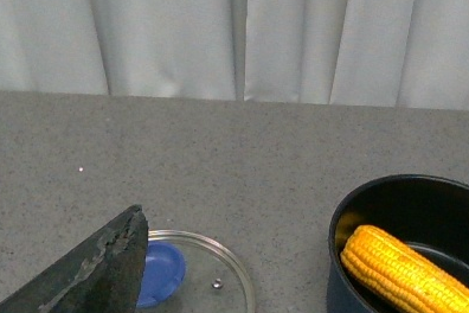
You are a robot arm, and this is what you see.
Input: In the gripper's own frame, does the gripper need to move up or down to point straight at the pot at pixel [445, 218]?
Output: down
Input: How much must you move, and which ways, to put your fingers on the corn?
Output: right by 6.9 cm; down by 20.8 cm; forward by 18.4 cm
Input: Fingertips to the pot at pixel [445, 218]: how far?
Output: 36.6 cm
